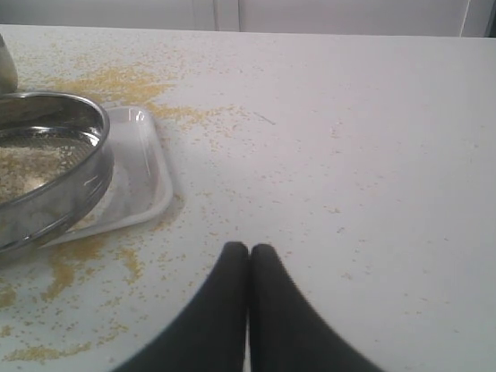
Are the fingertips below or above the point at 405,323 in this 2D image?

above

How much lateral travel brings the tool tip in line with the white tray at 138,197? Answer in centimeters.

left: 9.5 centimeters

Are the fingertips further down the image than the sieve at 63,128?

yes

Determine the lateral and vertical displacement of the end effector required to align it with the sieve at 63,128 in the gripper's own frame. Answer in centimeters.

left: 18.5 centimeters, down: 5.8 centimeters

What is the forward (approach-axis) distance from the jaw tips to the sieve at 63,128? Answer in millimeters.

~334 millimeters

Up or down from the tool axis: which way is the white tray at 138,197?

down

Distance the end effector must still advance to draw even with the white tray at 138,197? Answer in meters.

~0.253 meters

